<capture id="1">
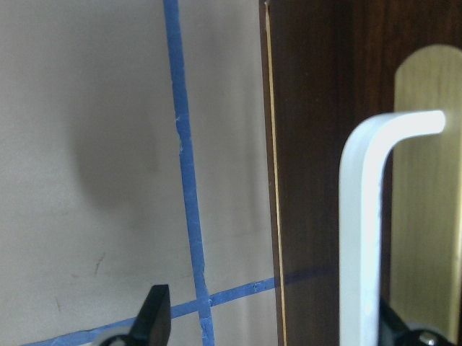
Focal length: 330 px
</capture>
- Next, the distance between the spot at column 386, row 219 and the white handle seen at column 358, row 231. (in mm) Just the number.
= 33
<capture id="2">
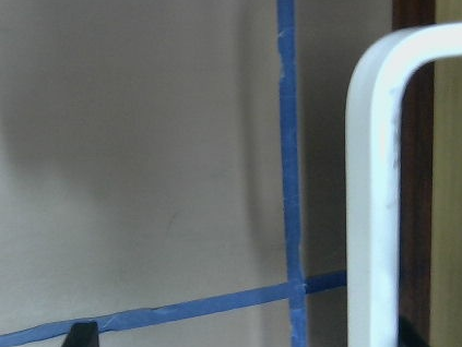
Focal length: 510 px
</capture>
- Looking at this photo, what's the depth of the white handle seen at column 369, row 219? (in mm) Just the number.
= 151
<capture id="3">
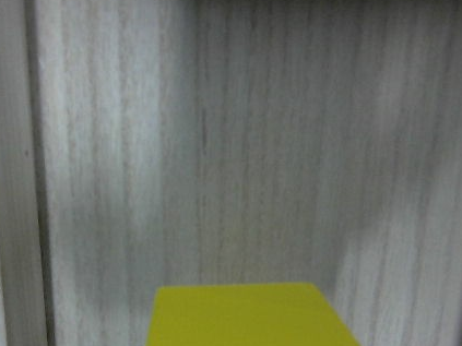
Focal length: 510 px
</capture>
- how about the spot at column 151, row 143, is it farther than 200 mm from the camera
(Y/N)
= N
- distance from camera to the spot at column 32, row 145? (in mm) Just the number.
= 160
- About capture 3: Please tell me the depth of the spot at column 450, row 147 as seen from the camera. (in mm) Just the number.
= 181
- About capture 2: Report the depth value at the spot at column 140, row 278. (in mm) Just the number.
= 273
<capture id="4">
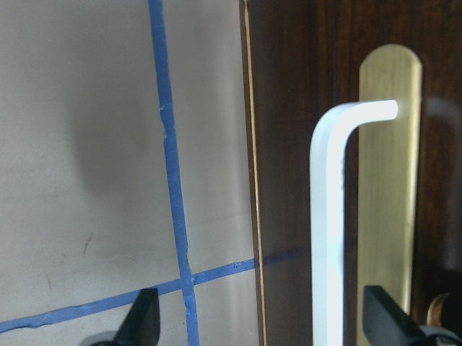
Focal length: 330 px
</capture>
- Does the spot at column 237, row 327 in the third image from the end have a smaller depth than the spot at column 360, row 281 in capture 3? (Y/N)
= N
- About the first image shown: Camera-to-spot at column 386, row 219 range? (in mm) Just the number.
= 145
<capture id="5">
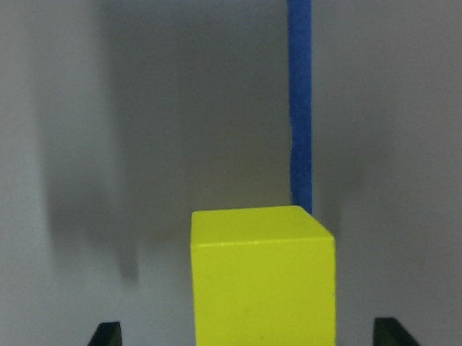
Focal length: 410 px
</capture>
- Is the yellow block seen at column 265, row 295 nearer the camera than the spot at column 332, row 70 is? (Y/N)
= Y
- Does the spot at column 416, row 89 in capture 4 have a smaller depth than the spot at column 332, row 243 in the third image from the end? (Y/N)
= Y
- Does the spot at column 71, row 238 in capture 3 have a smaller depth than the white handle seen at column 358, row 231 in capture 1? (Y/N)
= N
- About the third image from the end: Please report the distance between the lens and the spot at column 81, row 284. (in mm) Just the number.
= 175
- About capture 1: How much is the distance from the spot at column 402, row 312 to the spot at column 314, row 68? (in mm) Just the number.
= 131
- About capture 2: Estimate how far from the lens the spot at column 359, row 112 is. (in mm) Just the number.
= 154
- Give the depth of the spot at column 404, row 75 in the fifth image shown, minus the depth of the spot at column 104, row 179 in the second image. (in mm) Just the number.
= -70
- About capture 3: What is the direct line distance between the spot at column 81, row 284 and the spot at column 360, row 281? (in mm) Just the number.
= 101
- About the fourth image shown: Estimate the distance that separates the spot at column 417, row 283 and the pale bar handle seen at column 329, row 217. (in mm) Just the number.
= 46
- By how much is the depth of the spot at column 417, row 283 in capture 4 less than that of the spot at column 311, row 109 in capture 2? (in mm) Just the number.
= 152
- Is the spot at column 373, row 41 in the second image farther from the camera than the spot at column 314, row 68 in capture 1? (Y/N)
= Y
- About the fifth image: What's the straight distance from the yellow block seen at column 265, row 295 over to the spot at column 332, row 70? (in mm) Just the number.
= 102
